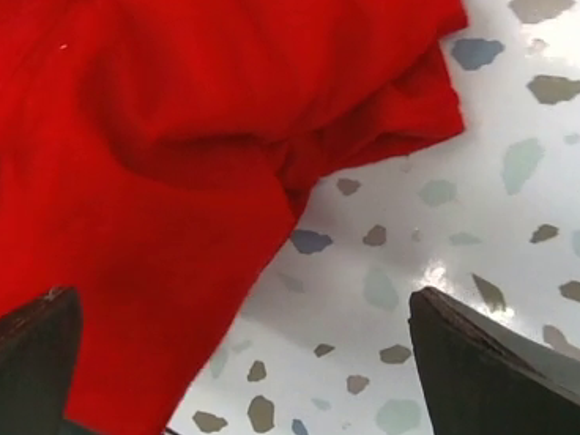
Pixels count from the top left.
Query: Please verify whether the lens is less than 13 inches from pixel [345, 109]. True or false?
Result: True.
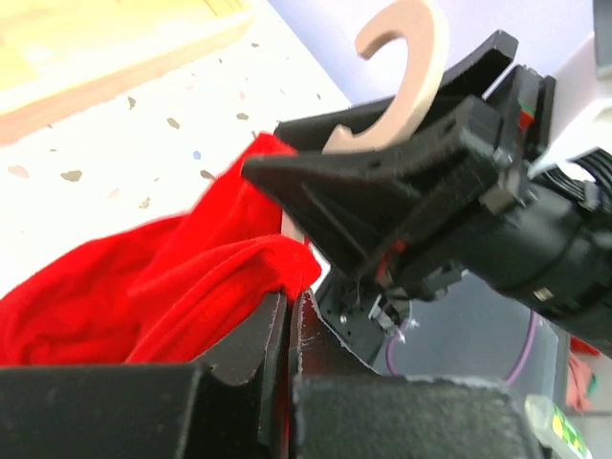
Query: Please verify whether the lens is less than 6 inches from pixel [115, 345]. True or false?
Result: False.
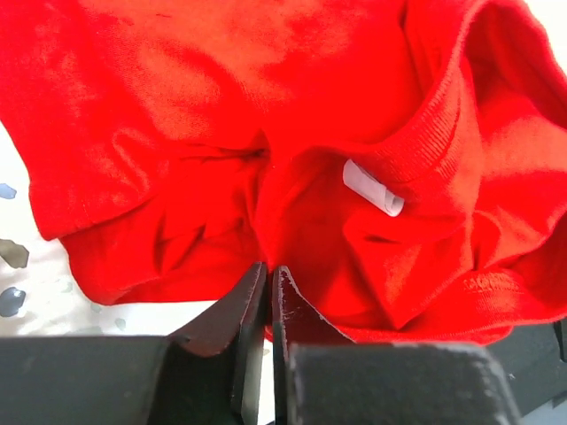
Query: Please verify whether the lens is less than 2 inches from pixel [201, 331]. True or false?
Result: False.
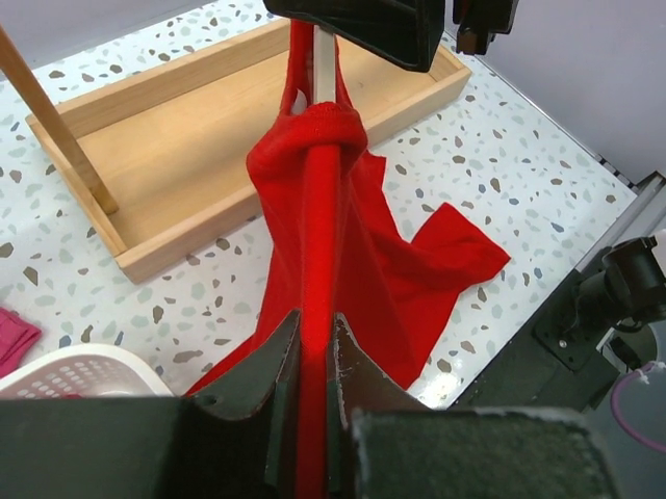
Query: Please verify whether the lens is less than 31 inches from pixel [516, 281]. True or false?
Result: True.
